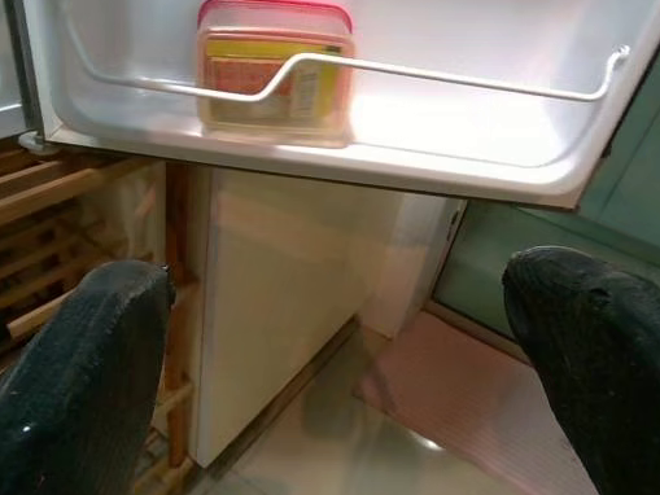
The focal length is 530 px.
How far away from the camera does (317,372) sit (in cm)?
106.8

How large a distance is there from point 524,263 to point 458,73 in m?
0.27

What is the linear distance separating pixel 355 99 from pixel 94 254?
34.0cm

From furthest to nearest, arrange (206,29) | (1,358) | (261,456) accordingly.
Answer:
(261,456)
(1,358)
(206,29)

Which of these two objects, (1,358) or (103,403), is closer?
(103,403)

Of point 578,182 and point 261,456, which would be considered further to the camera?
point 261,456

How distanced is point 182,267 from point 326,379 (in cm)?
54.5

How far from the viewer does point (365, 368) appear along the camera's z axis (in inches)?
42.96

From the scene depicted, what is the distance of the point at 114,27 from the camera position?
30.8cm

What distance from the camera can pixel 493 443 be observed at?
1011 millimetres

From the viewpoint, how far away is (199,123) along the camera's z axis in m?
0.31

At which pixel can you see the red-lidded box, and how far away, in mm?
(272, 66), 281 mm

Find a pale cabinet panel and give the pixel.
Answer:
(289,281)

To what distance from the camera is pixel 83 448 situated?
0.06 m

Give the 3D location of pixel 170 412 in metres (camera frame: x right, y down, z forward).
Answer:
(-0.225, 0.234, 0.730)

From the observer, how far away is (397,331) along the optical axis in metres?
1.18

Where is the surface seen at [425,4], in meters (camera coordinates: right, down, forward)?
(0.058, -0.147, 0.315)

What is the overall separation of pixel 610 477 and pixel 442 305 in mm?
1251

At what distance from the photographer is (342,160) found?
1.036 ft
